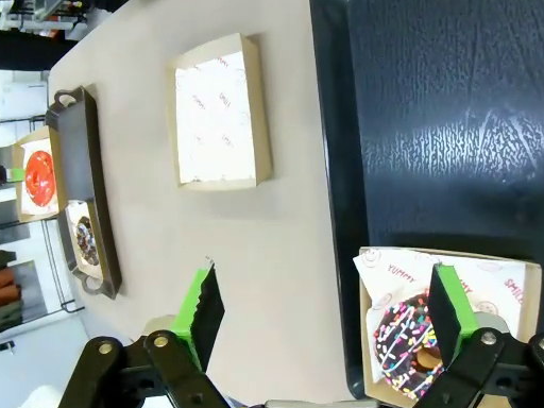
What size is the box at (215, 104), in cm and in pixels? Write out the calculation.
Actual span ≈ 15.2 cm
Edges: (208, 42), (225, 189)
Apparent span = √((225 − 208)² + (189 − 42)²) = 148 px
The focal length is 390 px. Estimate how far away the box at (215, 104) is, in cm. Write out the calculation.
Depth = focal length × actual span / apparent span = 390 × 15.2 / 148 = 40.1 cm
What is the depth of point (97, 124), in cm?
59.6
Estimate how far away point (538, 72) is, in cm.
22.1
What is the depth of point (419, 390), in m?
0.255
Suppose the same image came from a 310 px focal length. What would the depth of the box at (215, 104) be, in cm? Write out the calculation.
Depth = focal length × actual span / apparent span = 310 × 15.2 / 148 = 31.8 cm
